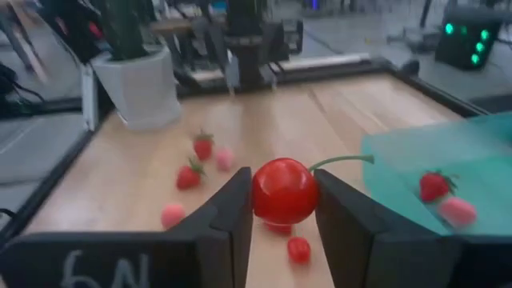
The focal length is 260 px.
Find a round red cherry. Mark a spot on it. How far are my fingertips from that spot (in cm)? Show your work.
Where the fingertips would meet: at (280, 187), depth ≈ 10.9 cm
Round red cherry: at (285, 192), depth ≈ 9.2 cm
Ahead = object depth - fingertip depth = 9.2 - 10.9 = -1.7 cm
Right of the fingertips ≈ 0.0 cm
Down from the fingertips ≈ -0.1 cm
Total distance = sqrt(ahead^2 + right^2 + down^2) = sqrt((-1.7)^2 + 0.0^2 + (-0.1)^2) = 1.7 cm
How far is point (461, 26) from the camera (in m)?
2.789
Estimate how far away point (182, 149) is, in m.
0.470
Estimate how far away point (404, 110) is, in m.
0.521
